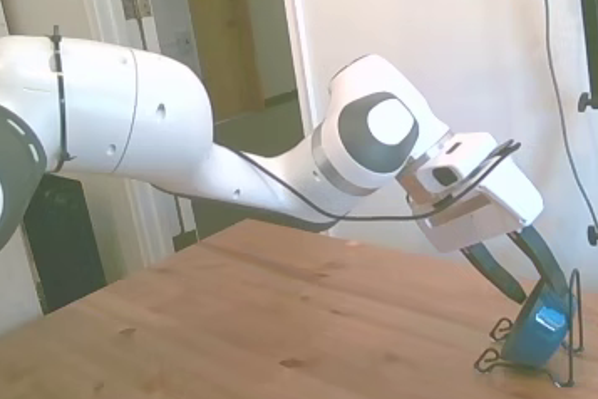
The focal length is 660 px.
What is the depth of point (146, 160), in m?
0.534
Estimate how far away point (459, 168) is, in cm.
68.4
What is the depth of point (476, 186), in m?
0.690
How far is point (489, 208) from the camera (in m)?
0.708
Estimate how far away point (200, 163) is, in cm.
58.1
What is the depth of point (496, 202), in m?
0.691
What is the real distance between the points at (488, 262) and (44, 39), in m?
0.553
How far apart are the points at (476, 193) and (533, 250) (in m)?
0.088
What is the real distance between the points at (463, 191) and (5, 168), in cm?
45.9
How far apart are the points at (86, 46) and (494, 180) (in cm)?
41.1
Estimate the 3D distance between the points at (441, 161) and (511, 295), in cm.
21.3
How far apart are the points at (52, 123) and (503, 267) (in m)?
0.550
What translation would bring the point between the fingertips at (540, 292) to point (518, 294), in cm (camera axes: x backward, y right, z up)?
-3.5, -1.6, -1.0
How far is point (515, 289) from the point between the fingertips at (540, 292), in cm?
4.1
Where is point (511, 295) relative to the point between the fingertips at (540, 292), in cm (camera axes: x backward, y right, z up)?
-3.1, -2.5, -1.1
